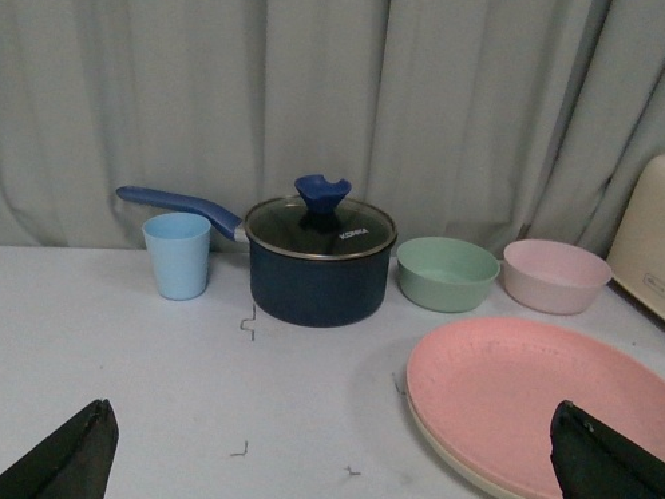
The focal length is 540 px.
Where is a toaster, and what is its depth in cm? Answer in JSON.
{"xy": [656, 252], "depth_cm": 59.7}
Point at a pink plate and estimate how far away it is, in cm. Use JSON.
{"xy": [490, 379], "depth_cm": 49.8}
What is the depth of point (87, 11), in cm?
55.3
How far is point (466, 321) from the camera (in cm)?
53.2
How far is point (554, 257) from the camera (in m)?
0.673
